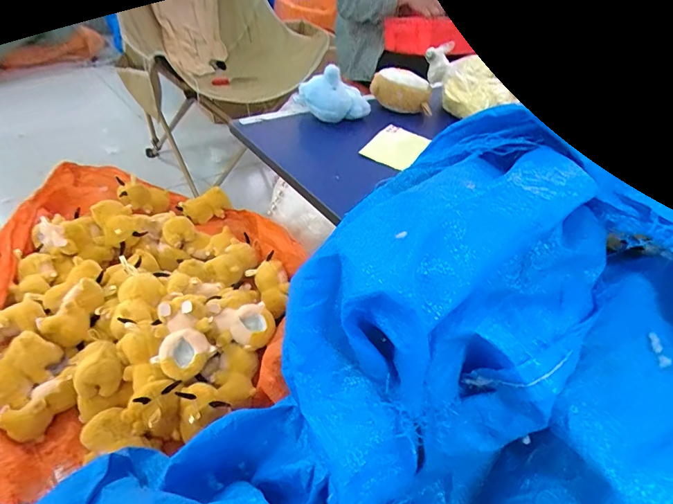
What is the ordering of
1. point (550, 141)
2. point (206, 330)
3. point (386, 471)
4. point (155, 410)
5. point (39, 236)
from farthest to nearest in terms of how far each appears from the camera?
point (39, 236), point (206, 330), point (155, 410), point (550, 141), point (386, 471)

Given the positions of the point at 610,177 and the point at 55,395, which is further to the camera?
the point at 55,395

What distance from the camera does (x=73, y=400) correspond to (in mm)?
784

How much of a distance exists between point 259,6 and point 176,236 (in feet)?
2.96

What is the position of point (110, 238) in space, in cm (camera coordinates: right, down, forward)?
(-55.7, -3.3, 105.0)

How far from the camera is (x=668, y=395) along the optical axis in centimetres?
35.0

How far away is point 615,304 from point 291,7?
2461 mm

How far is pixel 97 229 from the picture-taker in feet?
3.47

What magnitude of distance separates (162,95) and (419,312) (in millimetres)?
1304

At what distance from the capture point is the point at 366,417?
0.37m

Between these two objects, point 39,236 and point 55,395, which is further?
point 39,236

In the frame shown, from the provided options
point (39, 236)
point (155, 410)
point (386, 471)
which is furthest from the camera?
point (39, 236)

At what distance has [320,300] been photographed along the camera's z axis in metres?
0.37

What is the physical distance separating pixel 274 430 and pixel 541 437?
330 millimetres

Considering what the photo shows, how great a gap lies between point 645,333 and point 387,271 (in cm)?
27.2

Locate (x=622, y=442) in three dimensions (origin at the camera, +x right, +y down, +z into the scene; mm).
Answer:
(211, 140, 314)

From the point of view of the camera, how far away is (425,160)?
0.47 metres

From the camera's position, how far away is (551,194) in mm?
330

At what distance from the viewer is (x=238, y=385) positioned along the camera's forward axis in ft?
2.67

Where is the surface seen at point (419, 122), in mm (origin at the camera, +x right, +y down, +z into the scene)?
(158, -246, 812)

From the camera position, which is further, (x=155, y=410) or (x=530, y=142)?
(x=155, y=410)

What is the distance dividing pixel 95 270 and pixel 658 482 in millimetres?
1014

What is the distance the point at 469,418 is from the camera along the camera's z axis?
0.37 m
